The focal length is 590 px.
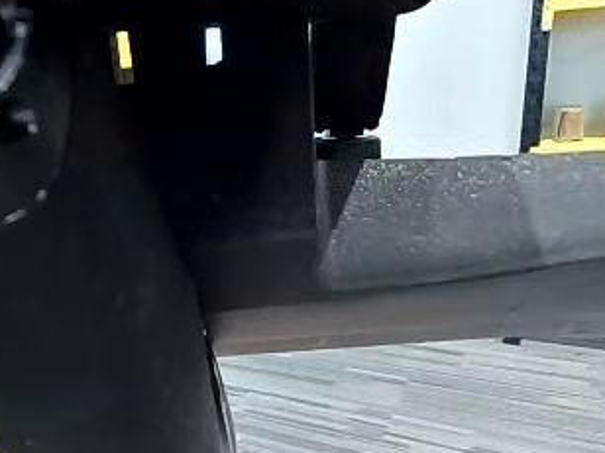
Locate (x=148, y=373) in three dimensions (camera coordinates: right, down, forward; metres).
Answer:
(-0.019, 0.018, 0.071)

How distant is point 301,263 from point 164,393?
0.084 feet

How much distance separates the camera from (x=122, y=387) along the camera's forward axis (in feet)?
0.228

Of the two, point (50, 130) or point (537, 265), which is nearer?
point (50, 130)

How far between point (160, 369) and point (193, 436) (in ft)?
0.052

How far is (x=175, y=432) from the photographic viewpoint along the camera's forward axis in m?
0.079

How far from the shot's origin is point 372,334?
0.095 meters

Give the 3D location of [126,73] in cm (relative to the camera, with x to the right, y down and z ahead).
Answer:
(-2.2, -2.0, 7.3)

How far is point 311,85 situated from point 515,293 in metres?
0.042

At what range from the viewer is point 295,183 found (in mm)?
83

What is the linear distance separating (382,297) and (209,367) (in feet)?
0.087

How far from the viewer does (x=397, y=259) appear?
85 millimetres

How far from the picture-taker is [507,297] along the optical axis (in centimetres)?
9.1

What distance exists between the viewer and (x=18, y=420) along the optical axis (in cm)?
6.7

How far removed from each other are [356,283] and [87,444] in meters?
0.042

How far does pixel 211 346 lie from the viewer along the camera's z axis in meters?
0.088

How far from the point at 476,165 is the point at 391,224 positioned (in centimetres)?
1.7

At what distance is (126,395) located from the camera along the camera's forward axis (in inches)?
2.78

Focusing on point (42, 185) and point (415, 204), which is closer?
point (42, 185)

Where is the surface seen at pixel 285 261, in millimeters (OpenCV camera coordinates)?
(-2, 5, 83)

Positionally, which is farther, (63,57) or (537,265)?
(537,265)
